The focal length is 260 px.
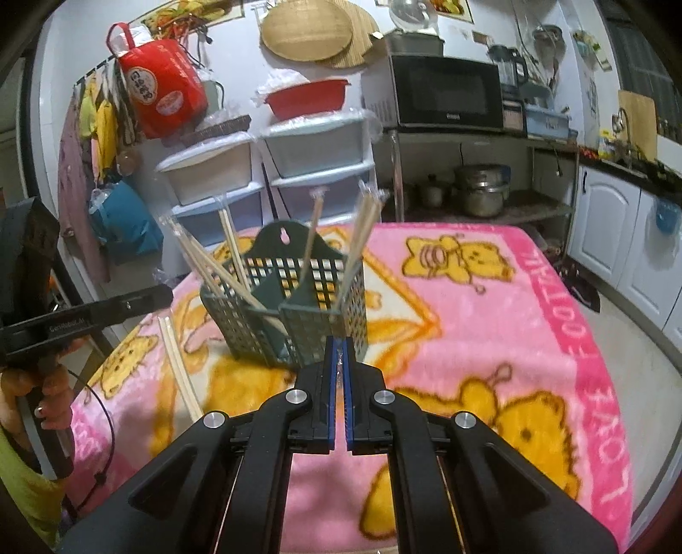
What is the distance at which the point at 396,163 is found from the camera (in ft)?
2.439

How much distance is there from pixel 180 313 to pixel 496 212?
1140 millimetres

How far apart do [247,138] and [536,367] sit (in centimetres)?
85.7

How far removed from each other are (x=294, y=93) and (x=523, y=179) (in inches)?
57.57

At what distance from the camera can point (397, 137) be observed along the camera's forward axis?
2.283 ft

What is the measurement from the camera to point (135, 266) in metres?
1.007

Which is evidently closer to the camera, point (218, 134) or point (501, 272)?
point (501, 272)

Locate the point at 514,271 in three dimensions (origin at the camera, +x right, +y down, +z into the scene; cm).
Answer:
(31.2, -1.5, 38.7)

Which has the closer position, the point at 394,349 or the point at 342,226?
the point at 394,349

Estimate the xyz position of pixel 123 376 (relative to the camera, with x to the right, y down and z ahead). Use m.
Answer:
(-0.364, 0.162, 0.309)

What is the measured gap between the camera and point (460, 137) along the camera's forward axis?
718mm

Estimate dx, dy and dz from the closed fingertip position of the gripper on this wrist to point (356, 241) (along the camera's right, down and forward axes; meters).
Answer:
(0.016, -0.074, 0.121)

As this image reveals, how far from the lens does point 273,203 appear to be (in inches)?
32.99

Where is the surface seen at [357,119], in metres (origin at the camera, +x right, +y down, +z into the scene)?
(0.058, -0.476, 0.667)

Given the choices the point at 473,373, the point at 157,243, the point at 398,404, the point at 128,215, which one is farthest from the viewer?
the point at 157,243

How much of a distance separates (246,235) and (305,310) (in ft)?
1.818

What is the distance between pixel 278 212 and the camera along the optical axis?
33.62 inches

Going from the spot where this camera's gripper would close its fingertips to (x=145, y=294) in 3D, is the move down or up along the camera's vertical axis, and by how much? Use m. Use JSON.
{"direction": "up", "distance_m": 0.026}

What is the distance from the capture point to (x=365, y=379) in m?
0.093

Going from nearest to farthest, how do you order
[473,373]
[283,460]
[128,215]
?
[283,460] → [473,373] → [128,215]

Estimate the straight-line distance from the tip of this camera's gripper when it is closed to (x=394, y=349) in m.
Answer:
0.183

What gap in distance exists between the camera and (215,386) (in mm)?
289

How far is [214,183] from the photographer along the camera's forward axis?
734 millimetres

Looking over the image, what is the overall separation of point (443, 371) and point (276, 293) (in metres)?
0.213

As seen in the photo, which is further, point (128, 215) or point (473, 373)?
point (128, 215)

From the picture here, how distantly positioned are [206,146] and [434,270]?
721 mm

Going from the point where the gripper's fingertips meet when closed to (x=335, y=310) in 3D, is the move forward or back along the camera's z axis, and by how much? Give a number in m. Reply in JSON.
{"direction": "forward", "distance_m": 0.090}
